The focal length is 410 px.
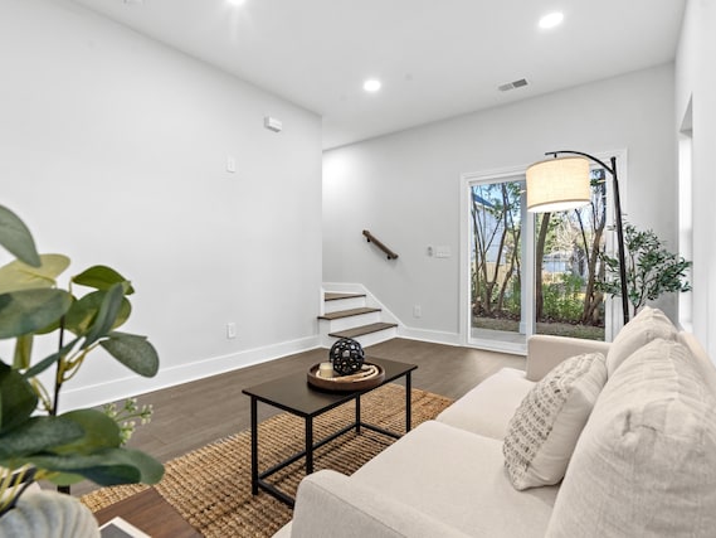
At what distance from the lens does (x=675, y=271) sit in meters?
2.98

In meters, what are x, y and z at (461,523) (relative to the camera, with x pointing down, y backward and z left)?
(0.62, -1.00, -0.25)

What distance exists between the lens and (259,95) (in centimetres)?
393

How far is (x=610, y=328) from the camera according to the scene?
12.8 feet

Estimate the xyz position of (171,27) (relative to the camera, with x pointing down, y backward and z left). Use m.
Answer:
(-1.79, -2.95, 1.38)

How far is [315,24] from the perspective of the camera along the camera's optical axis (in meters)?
2.97

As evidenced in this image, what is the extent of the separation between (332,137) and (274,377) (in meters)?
3.39

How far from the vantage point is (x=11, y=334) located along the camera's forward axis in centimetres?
37

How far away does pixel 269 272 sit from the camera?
405cm

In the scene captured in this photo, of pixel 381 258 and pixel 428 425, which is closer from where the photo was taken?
pixel 428 425

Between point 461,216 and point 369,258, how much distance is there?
1.41m

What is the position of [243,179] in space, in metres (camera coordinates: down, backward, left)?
(-0.84, -3.77, 1.08)

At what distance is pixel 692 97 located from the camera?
2552 millimetres

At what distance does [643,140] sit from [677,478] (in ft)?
13.4

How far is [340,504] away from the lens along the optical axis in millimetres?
822

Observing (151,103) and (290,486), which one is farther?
(151,103)

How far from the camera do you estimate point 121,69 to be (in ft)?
9.53

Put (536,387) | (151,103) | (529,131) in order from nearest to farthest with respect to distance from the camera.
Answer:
1. (536,387)
2. (151,103)
3. (529,131)

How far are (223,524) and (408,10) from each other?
10.4 ft

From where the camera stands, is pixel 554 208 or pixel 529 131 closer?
pixel 554 208

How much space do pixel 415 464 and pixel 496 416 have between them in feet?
1.79

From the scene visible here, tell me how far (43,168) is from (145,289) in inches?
40.5

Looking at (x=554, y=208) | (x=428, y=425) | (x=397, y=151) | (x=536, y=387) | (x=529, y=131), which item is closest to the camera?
(x=536, y=387)
